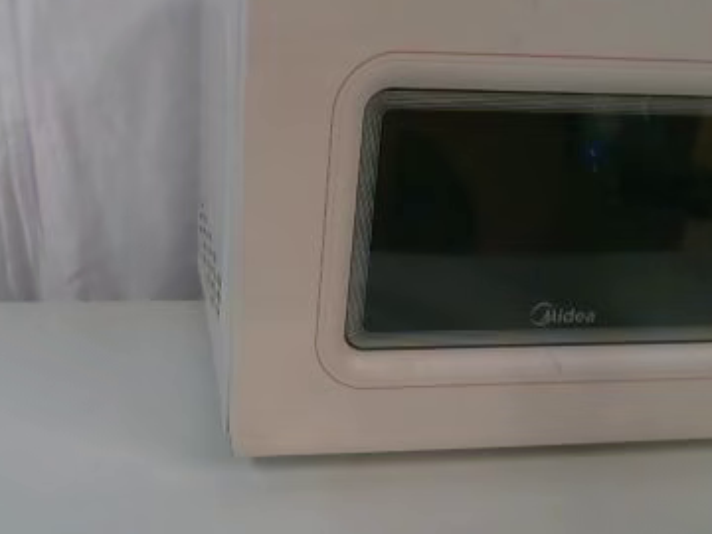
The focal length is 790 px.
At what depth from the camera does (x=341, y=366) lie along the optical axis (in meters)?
0.382

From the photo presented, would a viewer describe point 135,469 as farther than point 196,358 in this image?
No

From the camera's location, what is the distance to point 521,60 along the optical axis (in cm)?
34.9

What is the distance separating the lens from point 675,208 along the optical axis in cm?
40.5

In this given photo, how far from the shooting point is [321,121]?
336 mm

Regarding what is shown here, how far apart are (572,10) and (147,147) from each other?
398mm

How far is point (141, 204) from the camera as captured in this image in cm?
65.8

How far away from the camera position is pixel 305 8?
1.040 ft

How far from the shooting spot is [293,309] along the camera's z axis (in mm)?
364

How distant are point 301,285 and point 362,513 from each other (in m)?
0.115

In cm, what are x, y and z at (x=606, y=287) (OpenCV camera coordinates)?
(12.4, 1.1, 41.3)

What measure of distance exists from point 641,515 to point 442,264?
0.159m

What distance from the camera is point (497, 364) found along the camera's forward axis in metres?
0.406

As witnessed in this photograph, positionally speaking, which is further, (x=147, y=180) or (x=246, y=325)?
(x=147, y=180)

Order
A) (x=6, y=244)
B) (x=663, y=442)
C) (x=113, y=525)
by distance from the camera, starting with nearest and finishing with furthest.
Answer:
(x=113, y=525)
(x=663, y=442)
(x=6, y=244)

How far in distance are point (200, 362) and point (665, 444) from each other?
0.933 ft

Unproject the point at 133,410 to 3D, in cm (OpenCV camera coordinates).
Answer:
(-13.1, 8.5, 44.8)

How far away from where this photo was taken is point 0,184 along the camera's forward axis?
623 mm

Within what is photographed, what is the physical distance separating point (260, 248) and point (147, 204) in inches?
13.44

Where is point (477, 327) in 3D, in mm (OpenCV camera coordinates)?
(59, 30, 402)

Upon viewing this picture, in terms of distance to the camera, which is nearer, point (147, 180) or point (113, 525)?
point (113, 525)

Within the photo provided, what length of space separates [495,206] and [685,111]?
0.096m

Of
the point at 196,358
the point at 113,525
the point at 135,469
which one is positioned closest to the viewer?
the point at 113,525
